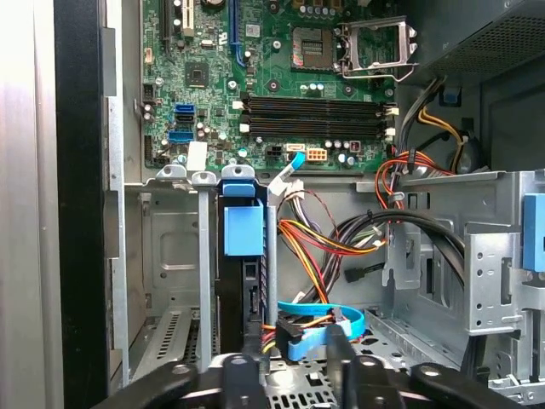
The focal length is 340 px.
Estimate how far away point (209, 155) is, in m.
0.31
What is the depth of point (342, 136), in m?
0.33
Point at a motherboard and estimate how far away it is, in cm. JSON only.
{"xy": [241, 80], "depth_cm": 31.4}
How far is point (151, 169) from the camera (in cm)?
30.5
